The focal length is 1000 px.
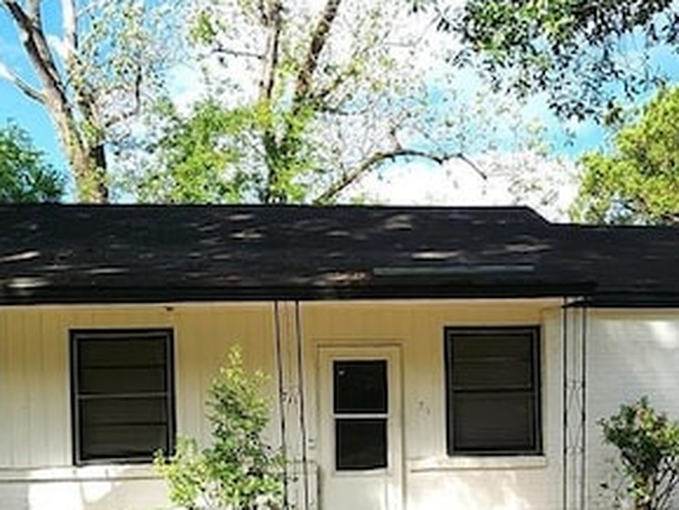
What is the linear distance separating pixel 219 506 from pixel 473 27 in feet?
16.7

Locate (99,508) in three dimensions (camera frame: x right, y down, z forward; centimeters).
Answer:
(-240, 254, 978)

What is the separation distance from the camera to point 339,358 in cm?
1047

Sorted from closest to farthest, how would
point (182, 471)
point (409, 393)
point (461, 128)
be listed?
point (182, 471)
point (409, 393)
point (461, 128)

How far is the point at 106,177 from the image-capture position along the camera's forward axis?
2257 cm

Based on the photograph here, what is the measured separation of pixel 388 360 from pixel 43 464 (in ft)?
12.1

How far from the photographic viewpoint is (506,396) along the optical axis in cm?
1080

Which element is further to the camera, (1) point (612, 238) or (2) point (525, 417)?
(1) point (612, 238)

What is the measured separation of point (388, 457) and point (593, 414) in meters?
2.29

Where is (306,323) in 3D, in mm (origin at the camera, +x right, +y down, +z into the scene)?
(-348, 708, 10374)

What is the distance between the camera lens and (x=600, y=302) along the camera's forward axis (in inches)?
432

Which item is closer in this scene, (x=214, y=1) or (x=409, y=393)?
(x=409, y=393)

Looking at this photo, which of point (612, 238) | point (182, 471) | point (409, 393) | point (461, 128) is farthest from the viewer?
point (461, 128)

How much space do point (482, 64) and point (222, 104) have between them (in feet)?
43.5

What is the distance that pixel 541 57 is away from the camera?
31.8 ft

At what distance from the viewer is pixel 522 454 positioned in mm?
10726

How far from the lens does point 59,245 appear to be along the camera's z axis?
35.2 ft

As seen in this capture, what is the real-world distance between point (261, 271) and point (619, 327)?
4094mm

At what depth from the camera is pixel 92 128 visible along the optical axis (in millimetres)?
22473

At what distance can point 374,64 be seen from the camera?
2257 centimetres

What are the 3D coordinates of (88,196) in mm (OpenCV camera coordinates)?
(-5709, -1336, 22272)

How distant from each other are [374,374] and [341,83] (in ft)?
43.1

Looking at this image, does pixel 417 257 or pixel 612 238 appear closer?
pixel 417 257
